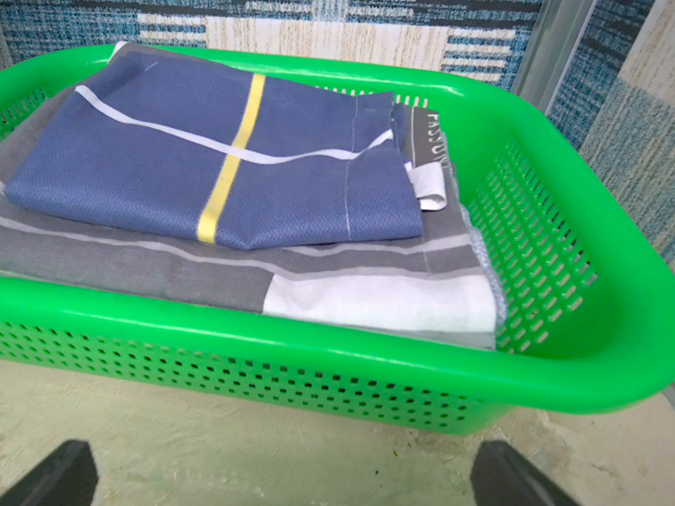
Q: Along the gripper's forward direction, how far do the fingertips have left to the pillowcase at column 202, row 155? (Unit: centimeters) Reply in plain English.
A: The axial distance from the jaws to the pillowcase at column 202, row 155 is 18 centimeters.
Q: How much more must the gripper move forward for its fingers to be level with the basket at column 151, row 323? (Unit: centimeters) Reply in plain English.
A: Ignoring sideways offset, the basket at column 151, row 323 is ahead of the fingertips along the gripper's axis by 5 centimeters.
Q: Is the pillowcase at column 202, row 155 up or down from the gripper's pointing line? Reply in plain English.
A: In gripper coordinates, the vertical direction toward the pillowcase at column 202, row 155 is up.
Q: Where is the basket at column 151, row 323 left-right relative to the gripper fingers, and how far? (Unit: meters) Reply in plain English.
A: For the fingers to line up with the basket at column 151, row 323, the hand should shift 0.05 meters left.
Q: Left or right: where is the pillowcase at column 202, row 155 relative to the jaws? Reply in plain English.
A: Compared with the jaws, the pillowcase at column 202, row 155 is off to the left.
